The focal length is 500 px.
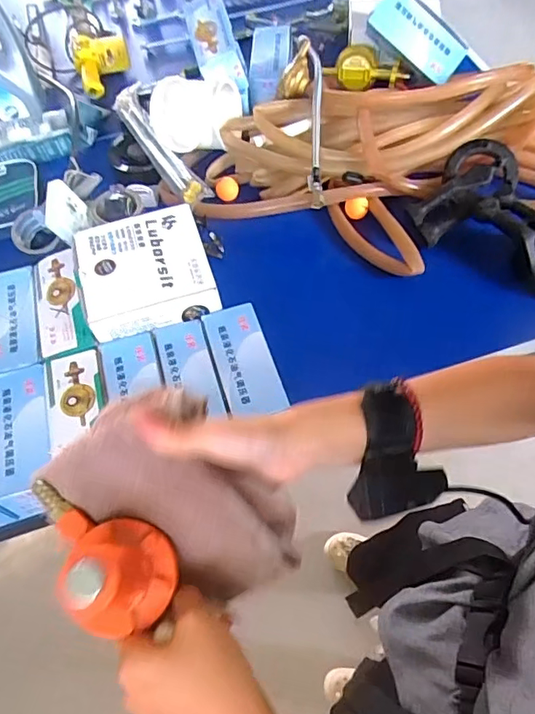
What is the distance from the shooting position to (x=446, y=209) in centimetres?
83.3

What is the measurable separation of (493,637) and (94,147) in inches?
43.07

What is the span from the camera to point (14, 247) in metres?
0.88

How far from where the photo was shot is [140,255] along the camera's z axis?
0.75m

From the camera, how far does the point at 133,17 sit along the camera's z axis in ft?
4.49

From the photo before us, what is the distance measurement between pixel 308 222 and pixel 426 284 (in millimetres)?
225

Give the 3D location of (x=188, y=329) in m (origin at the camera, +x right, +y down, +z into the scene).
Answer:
(-0.107, -0.033, 0.713)

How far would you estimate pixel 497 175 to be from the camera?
2.814ft

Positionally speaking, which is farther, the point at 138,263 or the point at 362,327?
the point at 362,327

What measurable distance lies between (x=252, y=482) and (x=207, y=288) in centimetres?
40.9

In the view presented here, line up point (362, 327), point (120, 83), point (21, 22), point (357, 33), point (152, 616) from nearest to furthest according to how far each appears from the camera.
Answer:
point (152, 616), point (362, 327), point (357, 33), point (120, 83), point (21, 22)

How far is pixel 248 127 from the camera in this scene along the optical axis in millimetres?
991

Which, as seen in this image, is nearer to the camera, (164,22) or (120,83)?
(120,83)

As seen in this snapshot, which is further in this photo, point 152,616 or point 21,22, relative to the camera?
point 21,22

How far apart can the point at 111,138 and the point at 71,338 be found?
0.56 meters

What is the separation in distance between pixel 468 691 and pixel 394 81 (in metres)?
1.08

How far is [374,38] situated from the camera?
102.6 cm

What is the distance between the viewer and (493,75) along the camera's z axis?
90.4 cm

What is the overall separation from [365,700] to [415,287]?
0.59m

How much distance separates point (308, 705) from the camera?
1.05 m

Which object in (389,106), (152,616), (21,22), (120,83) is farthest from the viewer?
(21,22)

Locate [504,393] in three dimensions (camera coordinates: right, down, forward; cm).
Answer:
(17.3, 2.8, 35.7)

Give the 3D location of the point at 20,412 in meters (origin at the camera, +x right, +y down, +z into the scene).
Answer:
(-0.319, 0.077, 0.663)
